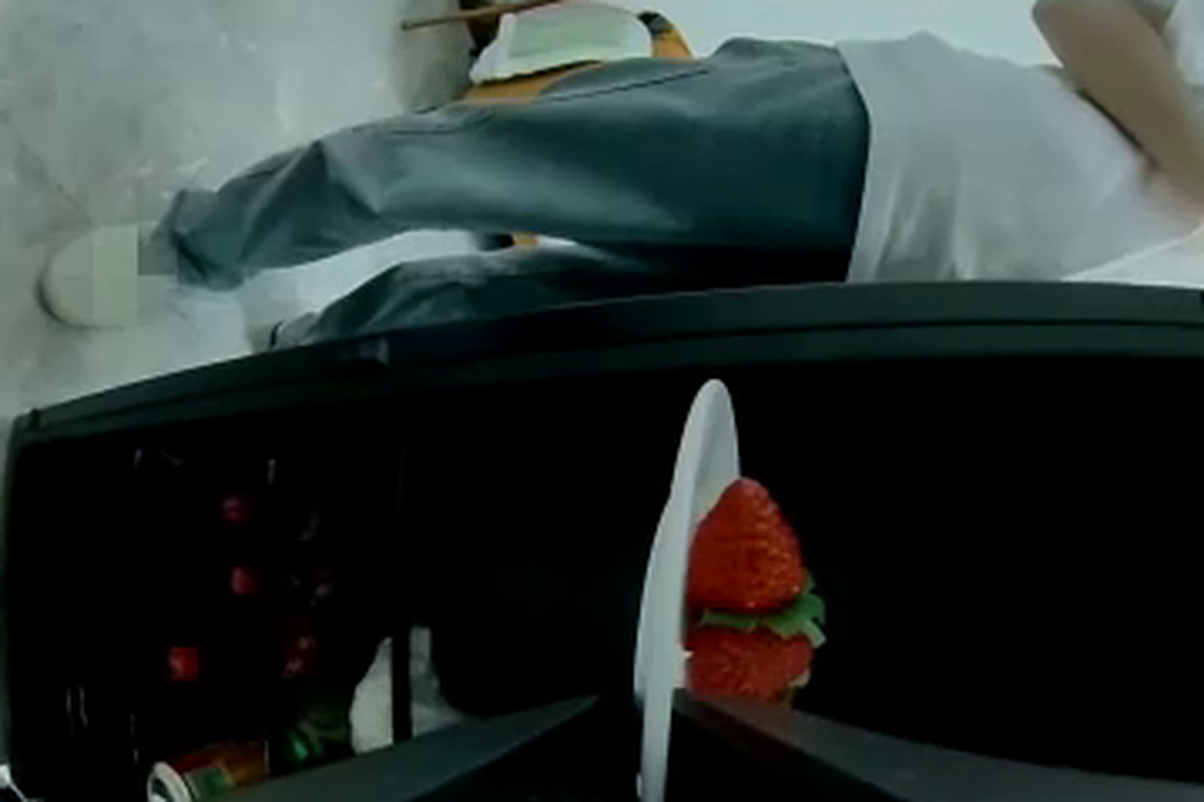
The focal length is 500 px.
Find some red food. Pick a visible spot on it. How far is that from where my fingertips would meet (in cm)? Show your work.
Where the fingertips would meet: at (679, 680), depth ~ 11.0 cm
Red food: at (749, 565), depth ~ 12.2 cm
Forward = object depth - fingertip depth = 12.2 - 11.0 = 1.2 cm
Right of the fingertips ~ 1.8 cm
Down from the fingertips ~ -2.4 cm
Straight-line distance = sqrt(forward**2 + right**2 + down**2) = sqrt(1.2**2 + 1.8**2 + (-2.4)**2) = 3.2 cm
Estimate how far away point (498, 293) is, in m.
0.55
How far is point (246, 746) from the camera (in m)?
0.31
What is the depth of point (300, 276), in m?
0.72
